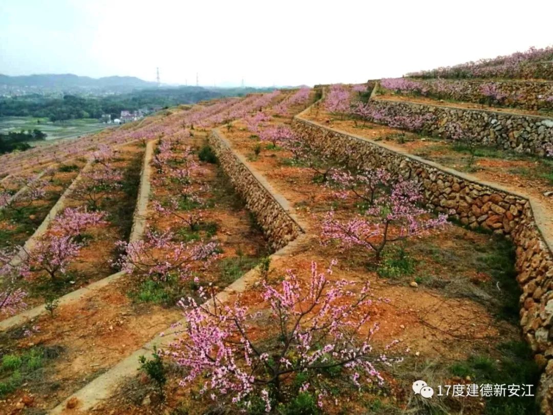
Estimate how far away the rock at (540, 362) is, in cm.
523.6
